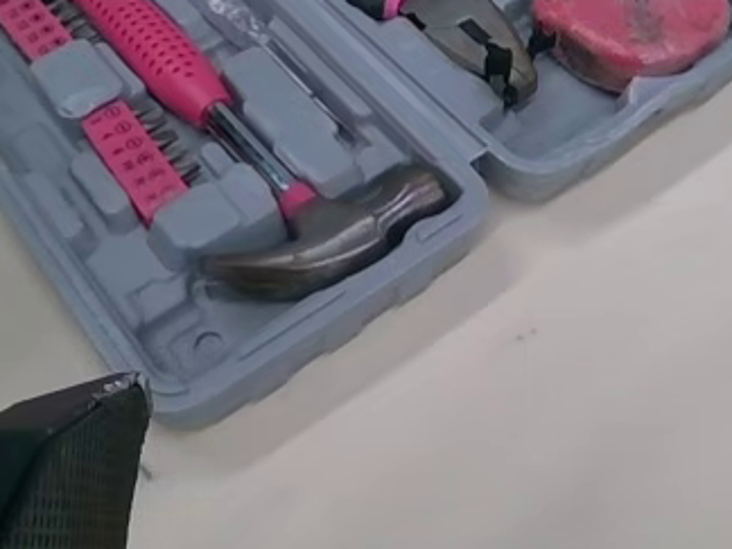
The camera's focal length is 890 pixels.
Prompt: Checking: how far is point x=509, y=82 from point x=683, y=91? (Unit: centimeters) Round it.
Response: 6 cm

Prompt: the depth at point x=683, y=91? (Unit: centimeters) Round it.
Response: 29 cm

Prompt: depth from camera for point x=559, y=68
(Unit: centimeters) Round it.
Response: 31 cm

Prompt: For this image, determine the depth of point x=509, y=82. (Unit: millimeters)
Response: 296 mm

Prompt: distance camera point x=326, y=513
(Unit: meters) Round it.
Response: 0.24 m

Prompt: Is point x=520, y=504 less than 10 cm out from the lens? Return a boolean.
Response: False

